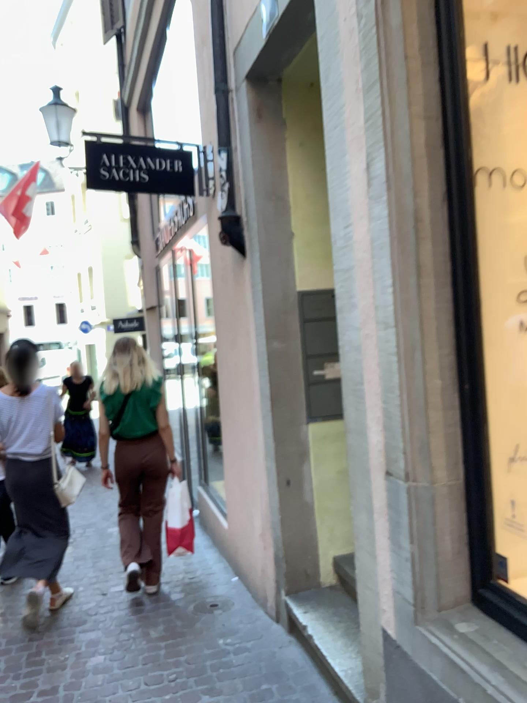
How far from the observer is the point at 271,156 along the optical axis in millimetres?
2920

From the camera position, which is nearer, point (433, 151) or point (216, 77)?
point (433, 151)

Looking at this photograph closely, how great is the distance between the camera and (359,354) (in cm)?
187

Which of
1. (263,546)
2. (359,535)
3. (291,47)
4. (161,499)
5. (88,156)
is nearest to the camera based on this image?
(359,535)

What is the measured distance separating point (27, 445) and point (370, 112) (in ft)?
9.08

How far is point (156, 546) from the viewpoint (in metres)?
3.77

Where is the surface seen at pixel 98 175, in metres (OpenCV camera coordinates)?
(-0.97, -1.02, 3.45)

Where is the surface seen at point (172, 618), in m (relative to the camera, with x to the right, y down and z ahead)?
(-0.51, 1.50, 3.29)

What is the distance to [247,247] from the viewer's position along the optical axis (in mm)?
3090

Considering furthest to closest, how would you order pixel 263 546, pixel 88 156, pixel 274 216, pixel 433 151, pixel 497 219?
pixel 88 156 > pixel 263 546 > pixel 274 216 > pixel 497 219 > pixel 433 151

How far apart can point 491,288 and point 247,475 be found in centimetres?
212

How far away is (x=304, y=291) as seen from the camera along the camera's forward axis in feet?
9.90

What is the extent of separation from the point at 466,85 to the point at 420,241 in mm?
466

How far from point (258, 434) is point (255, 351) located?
0.45 metres

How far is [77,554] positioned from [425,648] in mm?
3580

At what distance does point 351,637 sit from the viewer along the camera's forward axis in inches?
94.9

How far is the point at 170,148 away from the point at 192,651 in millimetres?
2847

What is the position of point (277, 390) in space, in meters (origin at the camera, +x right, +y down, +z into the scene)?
(0.06, 0.20, 2.95)

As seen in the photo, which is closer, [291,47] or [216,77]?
[291,47]

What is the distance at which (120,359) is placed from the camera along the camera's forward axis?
373 centimetres

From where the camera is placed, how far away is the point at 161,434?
3795 mm

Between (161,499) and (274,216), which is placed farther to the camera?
(161,499)

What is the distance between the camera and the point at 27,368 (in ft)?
11.4
